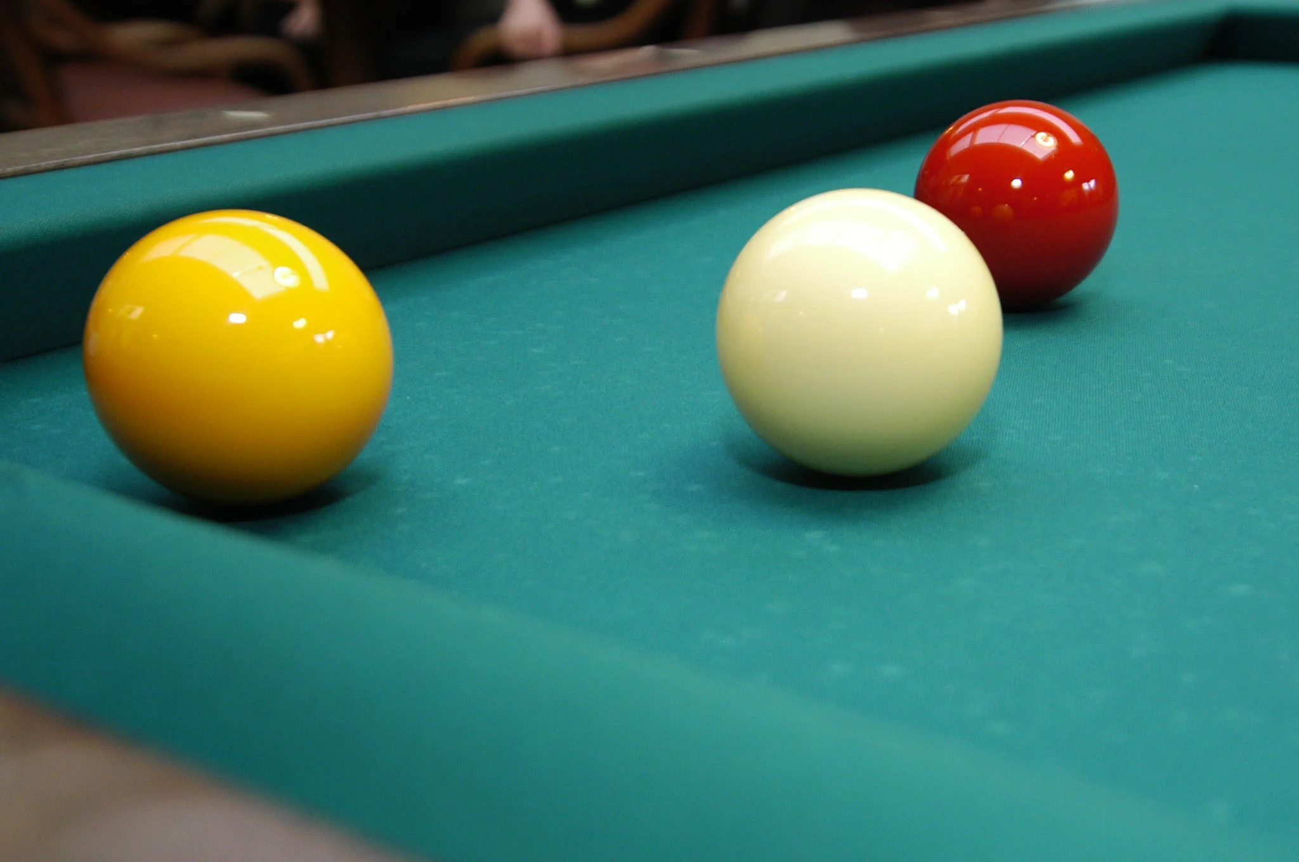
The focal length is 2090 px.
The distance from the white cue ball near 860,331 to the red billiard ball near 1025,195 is 141 mm.
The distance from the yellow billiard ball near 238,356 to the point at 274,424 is 17 mm.
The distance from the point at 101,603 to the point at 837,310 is 173 mm.
